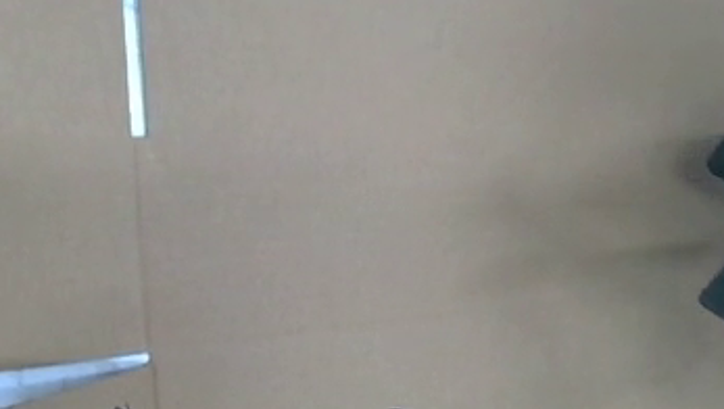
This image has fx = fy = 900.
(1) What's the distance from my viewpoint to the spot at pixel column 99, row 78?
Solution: Roughly 24.2 centimetres.
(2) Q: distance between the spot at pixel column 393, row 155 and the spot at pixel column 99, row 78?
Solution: Roughly 9.2 centimetres.
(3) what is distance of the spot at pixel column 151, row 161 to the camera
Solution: Roughly 24.9 centimetres.
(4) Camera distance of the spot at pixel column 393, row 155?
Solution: Roughly 28.4 centimetres.
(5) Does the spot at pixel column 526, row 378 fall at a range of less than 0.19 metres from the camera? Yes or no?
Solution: No.
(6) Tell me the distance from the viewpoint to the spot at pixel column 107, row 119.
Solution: Roughly 24.3 centimetres.
